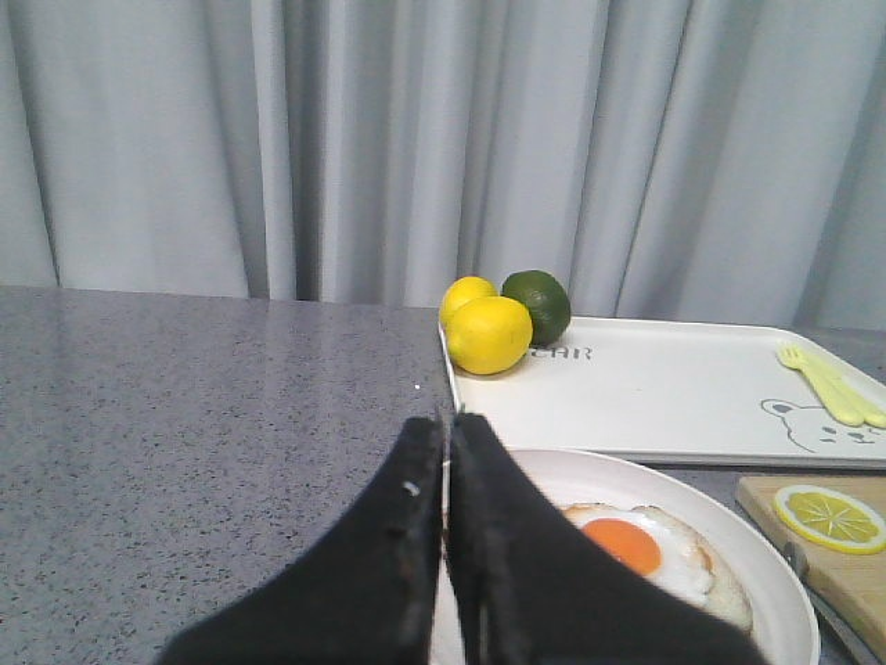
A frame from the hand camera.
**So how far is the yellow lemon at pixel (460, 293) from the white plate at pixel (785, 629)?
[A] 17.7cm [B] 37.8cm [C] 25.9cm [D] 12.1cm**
B

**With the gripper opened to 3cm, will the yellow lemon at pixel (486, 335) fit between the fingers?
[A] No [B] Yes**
A

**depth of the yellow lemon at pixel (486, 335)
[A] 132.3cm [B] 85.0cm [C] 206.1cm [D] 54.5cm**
D

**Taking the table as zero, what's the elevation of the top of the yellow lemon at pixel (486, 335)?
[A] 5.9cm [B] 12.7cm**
A

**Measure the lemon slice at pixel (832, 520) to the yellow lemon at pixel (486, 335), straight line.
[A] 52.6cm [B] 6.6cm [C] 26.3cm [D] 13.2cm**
C

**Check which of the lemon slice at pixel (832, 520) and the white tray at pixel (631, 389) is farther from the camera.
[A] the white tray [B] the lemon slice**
A

